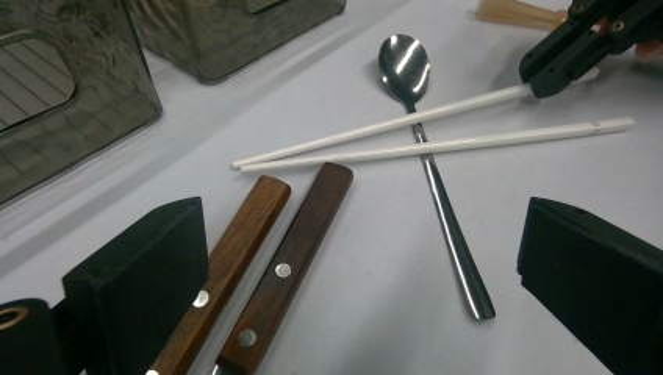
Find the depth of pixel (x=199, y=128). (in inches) 7.4 inches.
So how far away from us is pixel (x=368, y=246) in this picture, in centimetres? Roughly 15.2 centimetres.
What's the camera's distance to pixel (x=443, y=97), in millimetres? Maybe 226 millimetres.
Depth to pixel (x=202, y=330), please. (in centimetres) About 11.5 centimetres from the camera.
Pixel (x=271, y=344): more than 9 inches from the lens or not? No.
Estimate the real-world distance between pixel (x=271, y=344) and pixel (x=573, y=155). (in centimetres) Approximately 20.1 centimetres.
